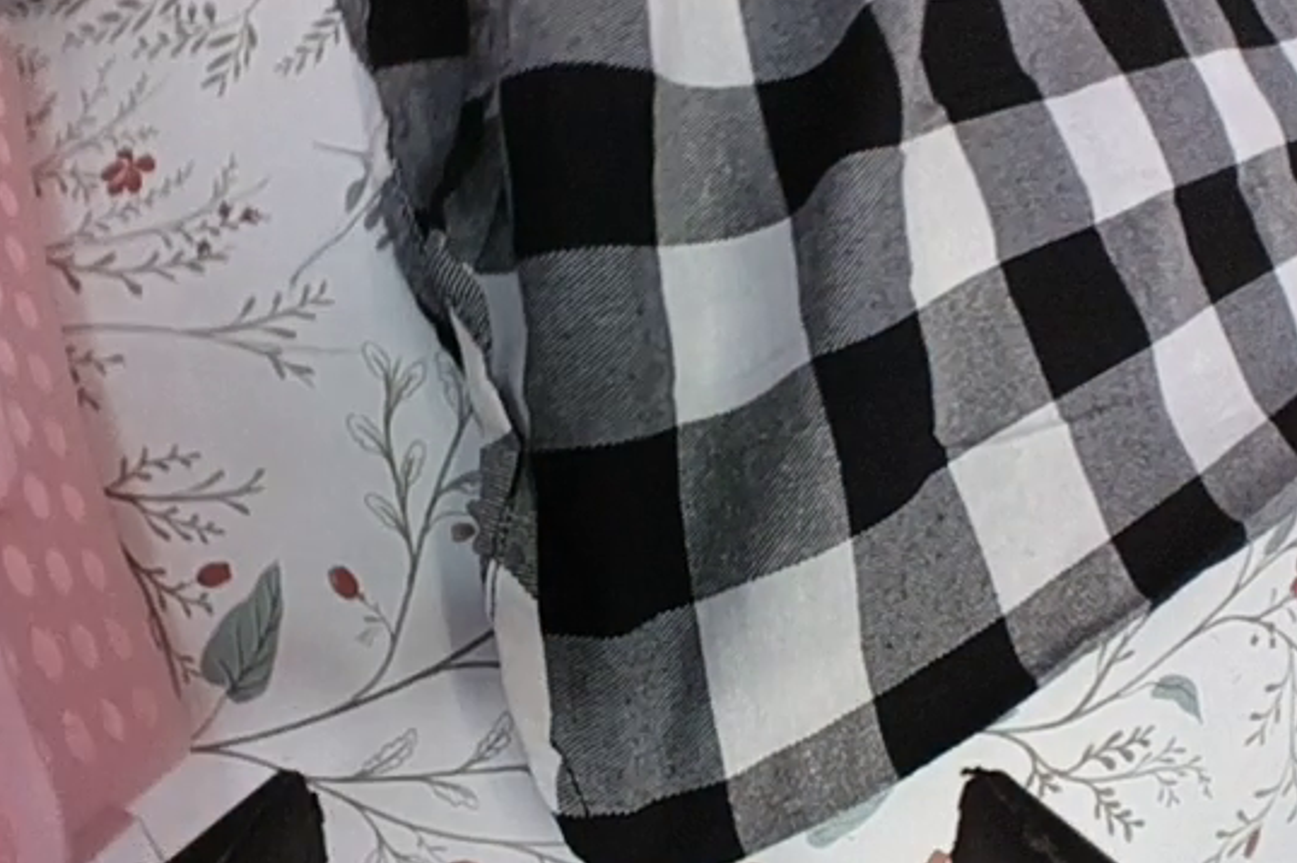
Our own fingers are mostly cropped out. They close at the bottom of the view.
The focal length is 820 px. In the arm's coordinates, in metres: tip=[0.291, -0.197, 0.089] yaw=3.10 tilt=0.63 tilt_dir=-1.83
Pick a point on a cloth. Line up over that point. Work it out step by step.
Cloth: at (902, 225)
Going straight down, the gripper lands at: (586, 715)
Offset right in the picture ≈ 0.072 m
Offset up in the picture ≈ 0.108 m
Picture right, in the arm's axes = (cos(yaw), sin(yaw)) = (cos(3.10), sin(3.10)) = (-0.999, 0.042)
Picture up, in the arm's axes = (-sin(yaw), cos(yaw)) = (-0.042, -0.999)
Move = offset right × picture right + offset up × picture up = 0.072 × (-0.999, 0.042) + 0.108 × (-0.042, -0.999) = (-0.076, -0.105) m
Goal = tip + move = (0.291, -0.197) + (-0.076, -0.105) = (0.215, -0.302) m
Length of the move = √((-0.076)² + (-0.105)²) = 0.130 m
Already lined up (within 0.02 m)? 0.130 ≥ 0.02, so no
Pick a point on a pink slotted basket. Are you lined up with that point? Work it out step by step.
Pink slotted basket: at (83, 726)
Going straight down, the gripper lands at: (586, 715)
Offset right in the picture ≈ -0.090 m
Offset up in the picture ≈ 0.001 m
Picture right, in the arm's axes = (cos(yaw), sin(yaw)) = (cos(3.10), sin(3.10)) = (-0.999, 0.042)
Picture up, in the arm's axes = (-sin(yaw), cos(yaw)) = (-0.042, -0.999)
Move = offset right × picture right + offset up × picture up = -0.090 × (-0.999, 0.042) + 0.001 × (-0.042, -0.999) = (0.090, -0.005) m
Goal = tip + move = (0.291, -0.197) + (0.090, -0.005) = (0.381, -0.202) m
Length of the move = √(0.090² + (-0.005)²) = 0.090 m
Lined up (within 0.02 m)? 0.090 ≥ 0.02, so no
